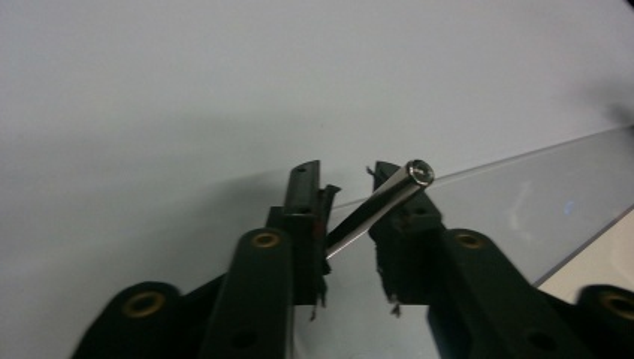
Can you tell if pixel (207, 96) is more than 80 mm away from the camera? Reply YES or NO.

YES.

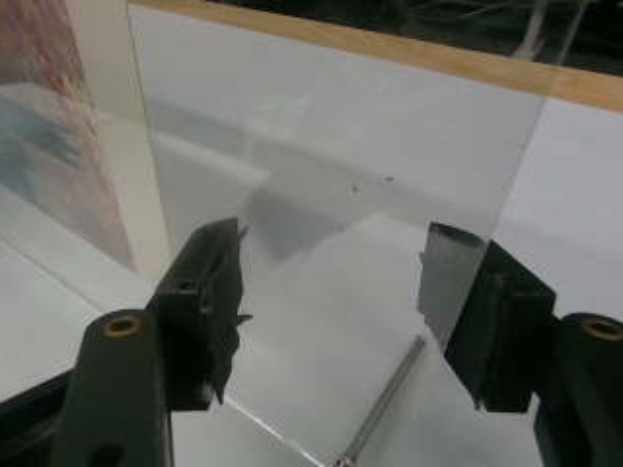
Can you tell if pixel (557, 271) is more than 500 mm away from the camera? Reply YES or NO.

NO.

